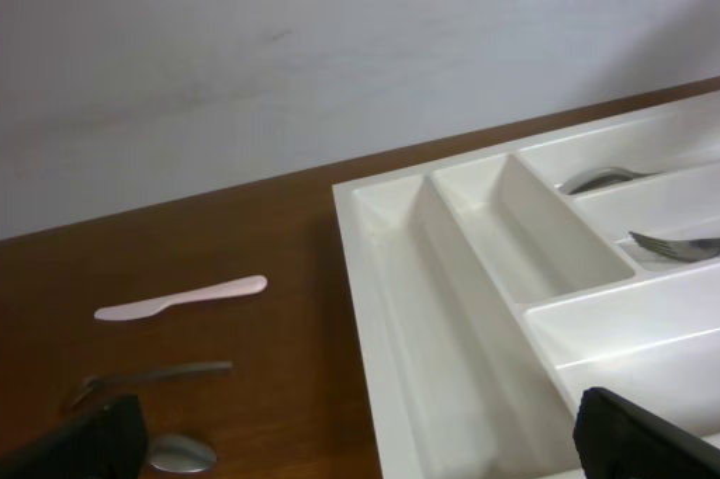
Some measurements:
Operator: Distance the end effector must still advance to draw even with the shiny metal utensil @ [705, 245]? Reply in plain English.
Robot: Still 239 mm.
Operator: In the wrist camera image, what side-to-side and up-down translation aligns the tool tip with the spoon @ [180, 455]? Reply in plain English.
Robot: 113 mm left and 163 mm down in the tool frame.
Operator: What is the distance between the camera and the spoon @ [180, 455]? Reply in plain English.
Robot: Roughly 280 mm from the viewpoint.
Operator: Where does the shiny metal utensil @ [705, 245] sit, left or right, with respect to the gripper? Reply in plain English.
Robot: From what I can see, right.
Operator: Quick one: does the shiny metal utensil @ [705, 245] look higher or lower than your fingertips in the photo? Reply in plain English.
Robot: In the photo, the shiny metal utensil @ [705, 245] appears higher than the fingertips.
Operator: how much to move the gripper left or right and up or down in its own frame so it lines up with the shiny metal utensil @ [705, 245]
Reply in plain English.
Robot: The in-plane displacement from the gripper axis to the shiny metal utensil @ [705, 245] amounts to 257 mm right and 72 mm down.
